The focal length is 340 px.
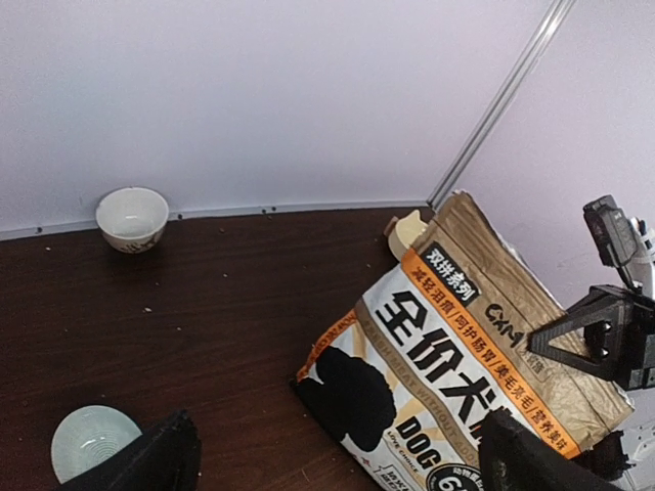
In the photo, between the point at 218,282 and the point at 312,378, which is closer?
the point at 312,378

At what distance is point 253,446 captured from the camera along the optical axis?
376 mm

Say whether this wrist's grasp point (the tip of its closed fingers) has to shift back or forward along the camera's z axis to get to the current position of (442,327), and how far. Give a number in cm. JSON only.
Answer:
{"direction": "forward", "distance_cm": 18.3}

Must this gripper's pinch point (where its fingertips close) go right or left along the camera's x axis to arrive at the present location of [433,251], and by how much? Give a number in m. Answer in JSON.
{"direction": "right", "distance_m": 0.079}

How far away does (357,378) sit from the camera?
13.55 inches

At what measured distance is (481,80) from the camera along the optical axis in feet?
2.27

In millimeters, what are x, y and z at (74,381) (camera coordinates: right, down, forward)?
(-333, 159, 329)

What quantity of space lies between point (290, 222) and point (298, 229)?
24 millimetres

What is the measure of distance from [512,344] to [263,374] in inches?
12.96

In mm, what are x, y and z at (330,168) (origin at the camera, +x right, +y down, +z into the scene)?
(-13, -184, 706)

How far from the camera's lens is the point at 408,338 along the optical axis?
297mm

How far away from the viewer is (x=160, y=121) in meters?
0.45

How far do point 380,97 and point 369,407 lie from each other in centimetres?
55.0

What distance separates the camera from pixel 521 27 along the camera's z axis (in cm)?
60.2

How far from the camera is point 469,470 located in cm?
26.8

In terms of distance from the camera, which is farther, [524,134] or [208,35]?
[524,134]

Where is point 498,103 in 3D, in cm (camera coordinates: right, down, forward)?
(41.4, -38.7, 75.2)

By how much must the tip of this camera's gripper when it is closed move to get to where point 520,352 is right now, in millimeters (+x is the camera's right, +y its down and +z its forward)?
(144, 23, 145)

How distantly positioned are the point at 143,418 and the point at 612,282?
894 millimetres

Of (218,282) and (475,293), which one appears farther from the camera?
(218,282)

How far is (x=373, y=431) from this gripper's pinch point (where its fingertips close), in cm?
28.8

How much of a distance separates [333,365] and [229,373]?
157 mm

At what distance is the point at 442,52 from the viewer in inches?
23.17

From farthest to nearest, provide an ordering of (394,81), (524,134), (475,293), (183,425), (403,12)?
1. (524,134)
2. (394,81)
3. (403,12)
4. (475,293)
5. (183,425)

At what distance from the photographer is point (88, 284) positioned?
42.2 centimetres

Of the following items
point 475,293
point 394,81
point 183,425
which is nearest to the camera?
point 183,425

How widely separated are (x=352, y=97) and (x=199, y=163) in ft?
0.99
